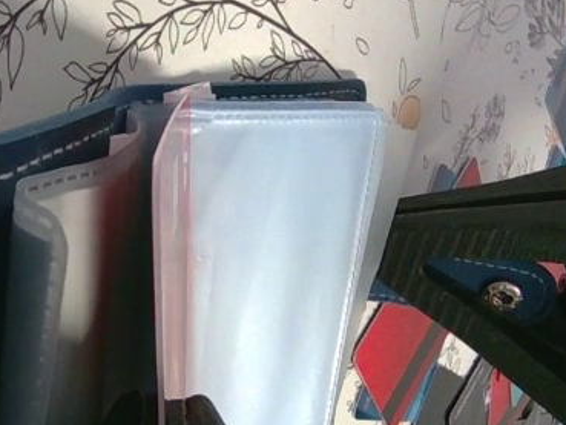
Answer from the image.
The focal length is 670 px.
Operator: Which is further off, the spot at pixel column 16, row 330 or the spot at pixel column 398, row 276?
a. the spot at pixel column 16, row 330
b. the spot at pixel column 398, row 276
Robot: b
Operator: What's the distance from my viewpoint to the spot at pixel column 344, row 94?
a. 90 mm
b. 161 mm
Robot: b
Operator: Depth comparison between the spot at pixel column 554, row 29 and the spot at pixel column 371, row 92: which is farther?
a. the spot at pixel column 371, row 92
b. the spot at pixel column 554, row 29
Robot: b
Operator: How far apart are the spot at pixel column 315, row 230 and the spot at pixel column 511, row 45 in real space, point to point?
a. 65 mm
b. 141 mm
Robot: b
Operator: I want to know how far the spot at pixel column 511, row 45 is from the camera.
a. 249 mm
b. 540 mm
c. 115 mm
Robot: a
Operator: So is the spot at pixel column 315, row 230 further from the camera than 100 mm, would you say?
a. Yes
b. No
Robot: a
